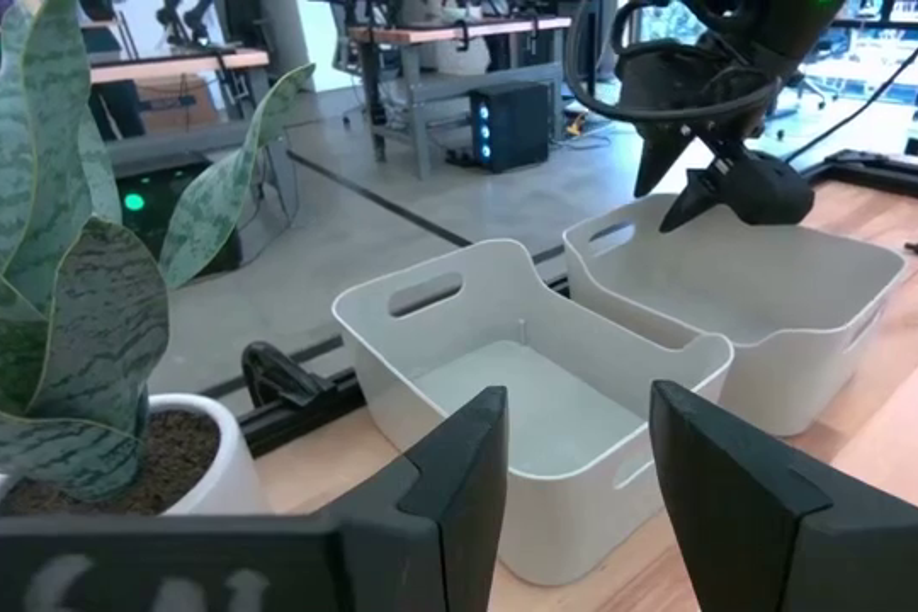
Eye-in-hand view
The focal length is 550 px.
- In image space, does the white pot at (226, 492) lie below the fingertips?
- Yes.
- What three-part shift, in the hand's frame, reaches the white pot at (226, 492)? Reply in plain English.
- Move the gripper 0.129 m to the left, 0.086 m down and 0.082 m forward.
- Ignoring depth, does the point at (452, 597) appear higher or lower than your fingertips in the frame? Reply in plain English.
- In the frame, the point at (452, 597) appears lower than the fingertips.
